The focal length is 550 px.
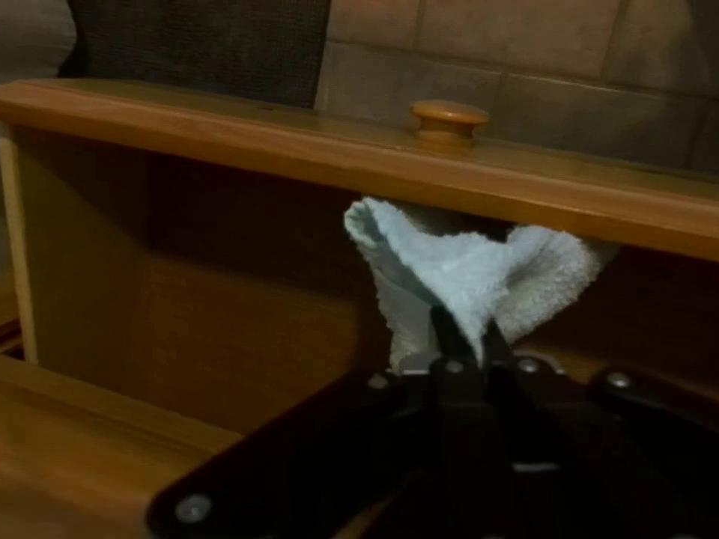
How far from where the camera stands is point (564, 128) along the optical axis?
0.89 metres

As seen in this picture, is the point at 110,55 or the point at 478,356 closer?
the point at 478,356

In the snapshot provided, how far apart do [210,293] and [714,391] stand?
0.38 metres

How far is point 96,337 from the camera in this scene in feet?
1.41

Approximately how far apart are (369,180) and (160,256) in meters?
0.28

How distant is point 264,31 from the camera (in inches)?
39.90

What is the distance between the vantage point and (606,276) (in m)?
0.36

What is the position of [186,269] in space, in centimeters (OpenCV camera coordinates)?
(-14.5, 0.0, 46.2)

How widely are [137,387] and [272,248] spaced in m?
0.19

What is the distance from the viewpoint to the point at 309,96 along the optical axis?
102.0 cm

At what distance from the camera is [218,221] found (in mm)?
437

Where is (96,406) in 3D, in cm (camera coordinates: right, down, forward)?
(-14.8, 7.7, 31.0)

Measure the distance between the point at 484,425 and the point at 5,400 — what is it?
221 mm

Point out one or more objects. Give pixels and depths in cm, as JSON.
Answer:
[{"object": "towel", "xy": [457, 266], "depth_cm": 16.5}]

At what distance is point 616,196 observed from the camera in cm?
23.8

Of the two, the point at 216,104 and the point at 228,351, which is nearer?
the point at 216,104

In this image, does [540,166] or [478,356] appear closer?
[478,356]

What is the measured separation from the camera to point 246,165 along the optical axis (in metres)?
0.26
